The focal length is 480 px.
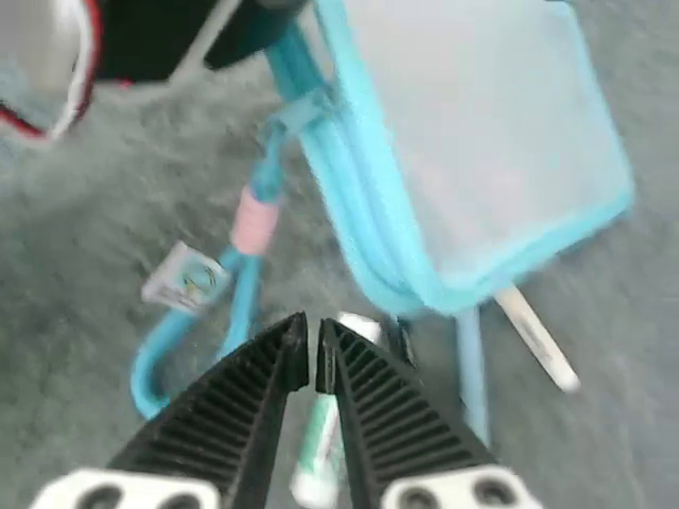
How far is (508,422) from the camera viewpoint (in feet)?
0.79

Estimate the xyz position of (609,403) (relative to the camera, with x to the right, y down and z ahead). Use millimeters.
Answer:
(138, 79, 255)

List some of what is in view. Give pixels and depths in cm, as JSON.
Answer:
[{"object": "green-and-white pen", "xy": [325, 444], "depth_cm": 20.7}]

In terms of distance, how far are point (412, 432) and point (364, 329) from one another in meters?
0.14

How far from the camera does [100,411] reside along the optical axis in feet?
0.69

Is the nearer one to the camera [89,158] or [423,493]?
[423,493]

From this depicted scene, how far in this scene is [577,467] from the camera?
244 millimetres

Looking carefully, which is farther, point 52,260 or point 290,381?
point 52,260

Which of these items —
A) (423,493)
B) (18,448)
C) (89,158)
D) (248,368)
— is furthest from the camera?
(89,158)

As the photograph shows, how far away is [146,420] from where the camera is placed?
213 mm

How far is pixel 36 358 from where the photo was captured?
0.685 ft

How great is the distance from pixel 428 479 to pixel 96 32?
105 mm

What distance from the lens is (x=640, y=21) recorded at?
0.32m

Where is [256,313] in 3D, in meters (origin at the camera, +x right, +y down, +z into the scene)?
(-0.045, 0.028, 0.229)

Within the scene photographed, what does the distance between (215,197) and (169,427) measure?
6.42 inches

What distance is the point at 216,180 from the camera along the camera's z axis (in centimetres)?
23.8

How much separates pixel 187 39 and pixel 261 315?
0.14m

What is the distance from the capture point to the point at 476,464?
0.268ft
